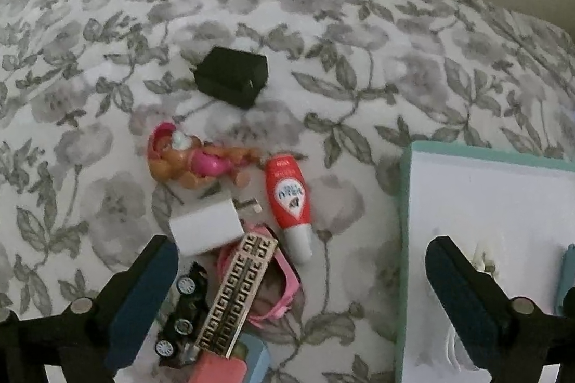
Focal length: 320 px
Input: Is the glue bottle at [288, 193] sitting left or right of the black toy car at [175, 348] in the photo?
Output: Right.
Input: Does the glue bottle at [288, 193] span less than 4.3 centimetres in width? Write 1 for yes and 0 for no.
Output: 1
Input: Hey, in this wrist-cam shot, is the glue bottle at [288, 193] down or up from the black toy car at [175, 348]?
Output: Up.
